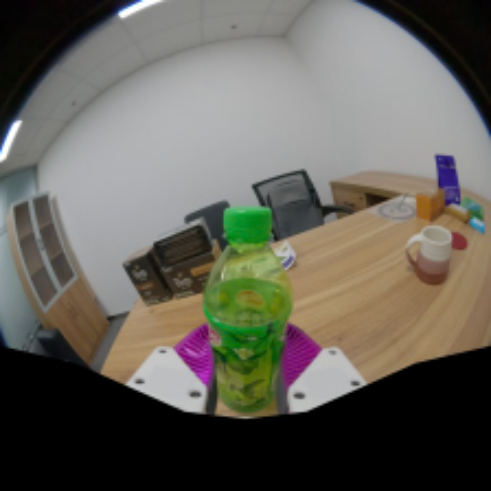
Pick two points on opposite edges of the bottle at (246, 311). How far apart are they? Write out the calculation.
True size ≈ 4.5 cm
Endpoints: (204, 311), (290, 311)
Apparent size = 290 - 204 = 86 px
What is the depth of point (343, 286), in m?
0.315
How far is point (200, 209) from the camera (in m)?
1.435
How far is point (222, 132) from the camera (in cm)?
140.5
